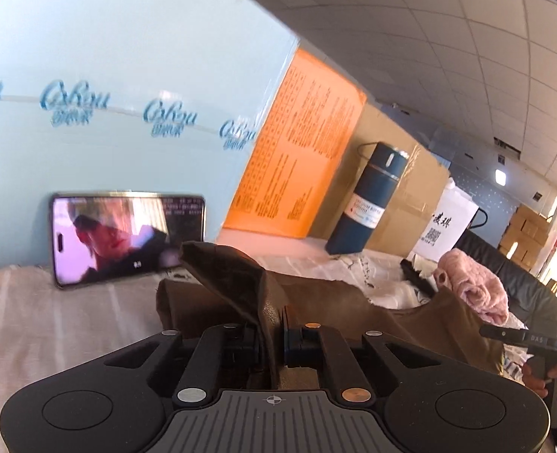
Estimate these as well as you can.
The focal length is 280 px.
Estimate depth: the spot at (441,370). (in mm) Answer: 61 mm
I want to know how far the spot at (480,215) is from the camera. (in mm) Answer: 2465 mm
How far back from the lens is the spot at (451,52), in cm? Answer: 206.9 cm
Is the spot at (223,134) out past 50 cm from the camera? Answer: no
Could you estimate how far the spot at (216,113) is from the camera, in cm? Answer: 23.8 cm
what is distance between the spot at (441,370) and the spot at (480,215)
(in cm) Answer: 322.2 cm
